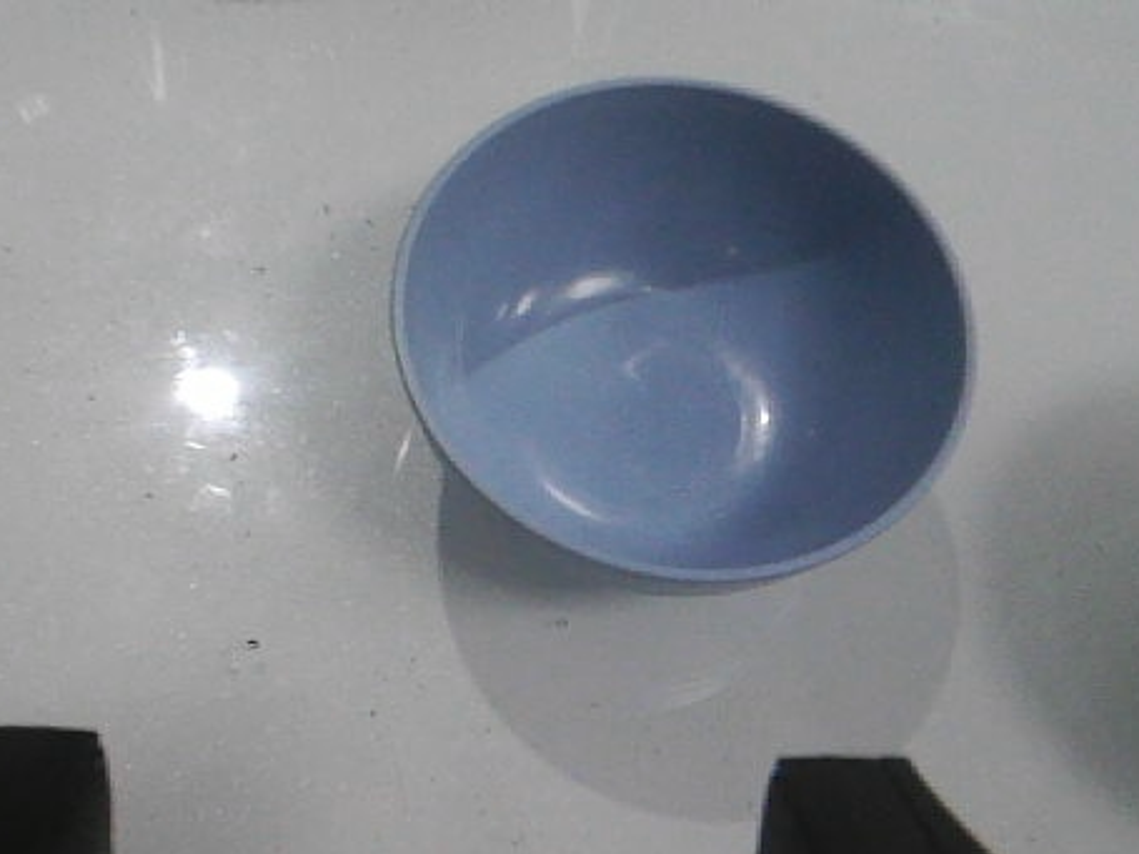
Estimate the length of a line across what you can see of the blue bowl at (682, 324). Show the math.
Physical size ≈ 13.2 cm
Edge pixels: (422, 200), (941, 460)
Size in the image = √((941 − 422)² + (460 − 200)²) = 580 px
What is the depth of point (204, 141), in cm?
36.0
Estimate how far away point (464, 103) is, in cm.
37.0
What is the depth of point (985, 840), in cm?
29.2
